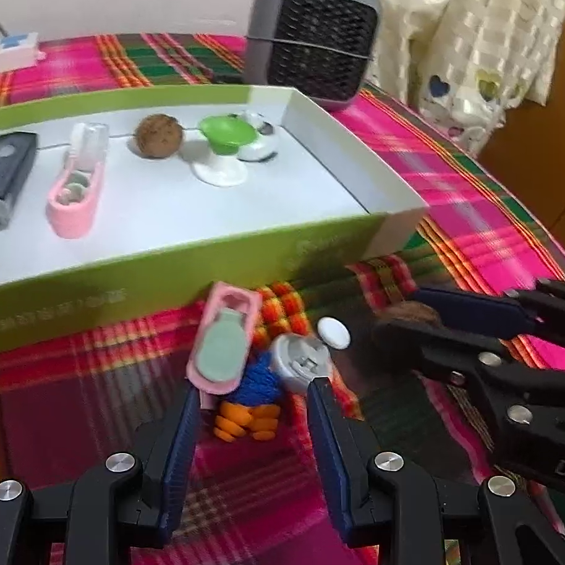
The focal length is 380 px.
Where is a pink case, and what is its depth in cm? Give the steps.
Position in the image: (225, 342)
Edge pixels: (195, 335), (250, 351)
Size in the image = √((250 − 195)² + (351 − 335)²) = 57 px
Real size ≈ 1.9 cm
Distance = focal length × real size / size in the image = 380 × 1.9 / 57 = 12.7 cm
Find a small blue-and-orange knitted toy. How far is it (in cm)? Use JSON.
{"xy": [253, 395], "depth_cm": 12.3}
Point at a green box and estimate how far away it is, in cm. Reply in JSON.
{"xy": [130, 299], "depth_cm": 13.4}
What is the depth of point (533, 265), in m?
0.255
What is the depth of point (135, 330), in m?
0.142
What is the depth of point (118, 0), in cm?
41.3
